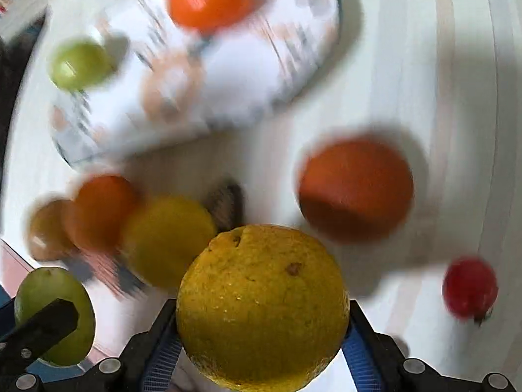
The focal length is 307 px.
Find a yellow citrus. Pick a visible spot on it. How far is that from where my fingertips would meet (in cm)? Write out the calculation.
Where the fingertips would meet: at (263, 312), depth: about 12.9 cm
Yellow citrus: at (262, 312), depth: about 8.3 cm
Forward = object depth - fingertip depth = 8.3 - 12.9 = -4.6 cm
Right of the fingertips: about 0.0 cm
Down from the fingertips: about -1.3 cm
Straight-line distance = sqrt(forward^2 + right^2 + down^2) = sqrt((-4.6)^2 + 0.0^2 + (-1.3)^2) = 4.8 cm
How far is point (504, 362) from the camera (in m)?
0.126
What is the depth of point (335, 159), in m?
0.121
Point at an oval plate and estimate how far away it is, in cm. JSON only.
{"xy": [242, 89], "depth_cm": 17.9}
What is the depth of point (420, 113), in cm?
14.7
